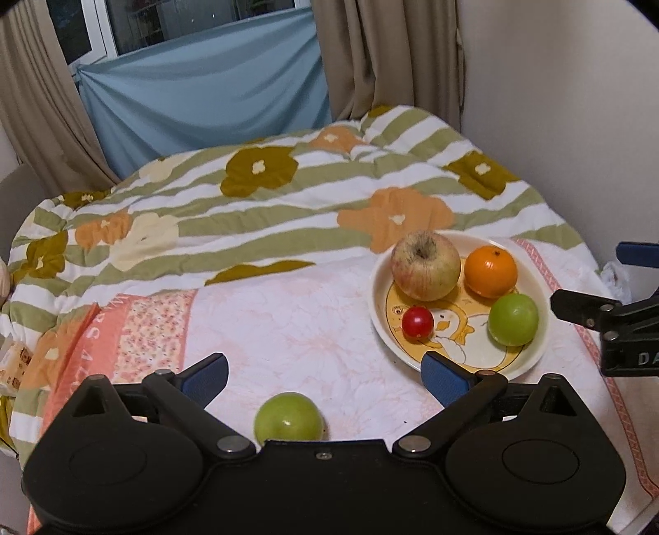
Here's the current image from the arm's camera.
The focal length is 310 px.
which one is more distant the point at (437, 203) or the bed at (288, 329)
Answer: the point at (437, 203)
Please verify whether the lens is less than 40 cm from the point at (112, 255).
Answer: no
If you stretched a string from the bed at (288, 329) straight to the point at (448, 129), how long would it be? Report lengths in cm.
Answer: approx. 98.5 cm
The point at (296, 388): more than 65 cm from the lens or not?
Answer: no
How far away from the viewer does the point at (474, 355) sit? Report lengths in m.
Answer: approx. 0.268 m
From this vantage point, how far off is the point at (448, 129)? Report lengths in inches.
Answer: approx. 36.7 in
